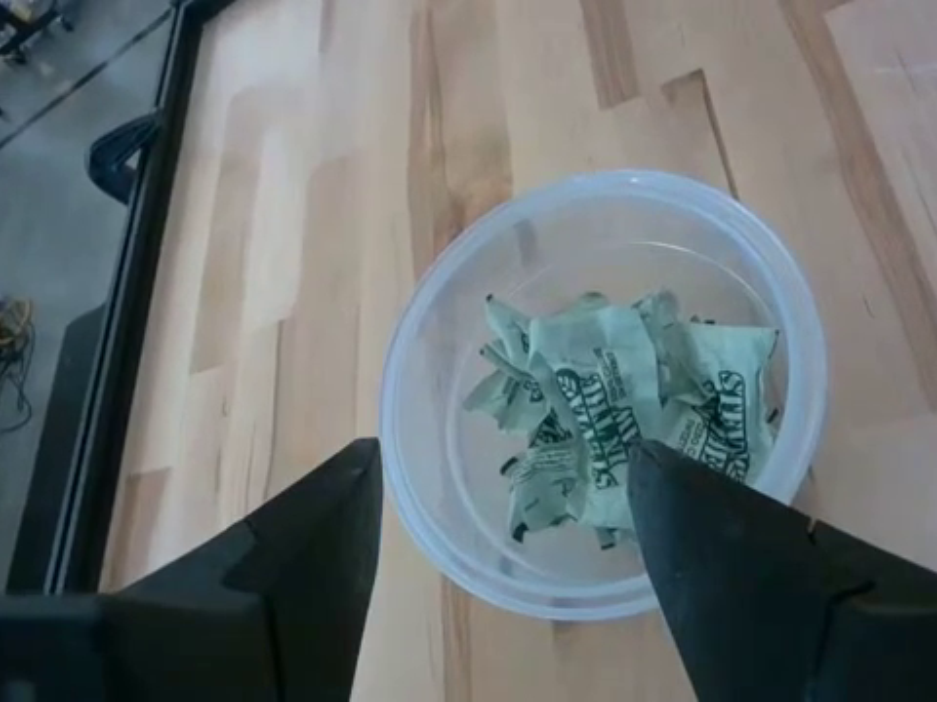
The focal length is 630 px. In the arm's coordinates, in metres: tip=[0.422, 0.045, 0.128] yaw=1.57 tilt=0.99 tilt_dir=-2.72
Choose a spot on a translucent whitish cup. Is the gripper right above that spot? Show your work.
Translucent whitish cup: pixel (625, 233)
Where the gripper would land: (682, 576)
Gap right in the image ≈ 0.018 m (measured parallel to the ground, though from here the point appears left of the landing spot)
Gap up in the image ≈ 0.072 m
Image right, in the arm's axes = (cos(yaw), sin(yaw)) = (cos(1.57), sin(1.57)) = (0.001, 1.000)
Image up, in the arm's axes = (-sin(yaw), cos(yaw)) = (-1.000, 0.001)
Move = gap right * image right + gap up * image up = 0.018 * (0.001, 1.000) + 0.072 * (-1.000, 0.001) = (-0.072, 0.018) m
New position = tip + move = (0.422, 0.045) + (-0.072, 0.018) = (0.350, 0.063) m
Distance to move = sqrt((-0.072)^2 + 0.018^2) = 0.074 m
Lined up (within 0.02 m)? 0.074 >= 0.02, so no
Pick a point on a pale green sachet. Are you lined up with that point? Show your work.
Pale green sachet: pixel (715, 429)
Where the gripper would land: (682, 576)
Gap right in the image ≈ 0.026 m
Gap up in the image ≈ 0.022 m
Image right, in the arm's axes = (cos(yaw), sin(yaw)) = (cos(1.57), sin(1.57)) = (0.001, 1.000)
Image up, in the arm's axes = (-sin(yaw), cos(yaw)) = (-1.000, 0.001)
Move = gap right * image right + gap up * image up = 0.026 * (0.001, 1.000) + 0.022 * (-1.000, 0.001) = (-0.022, 0.026) m
New position = tip + move = (0.422, 0.045) + (-0.022, 0.026) = (0.400, 0.071) m
Distance to move = sqrt((-0.022)^2 + 0.026^2) = 0.034 m
Lined up (within 0.02 m)? 0.034 >= 0.02, so no
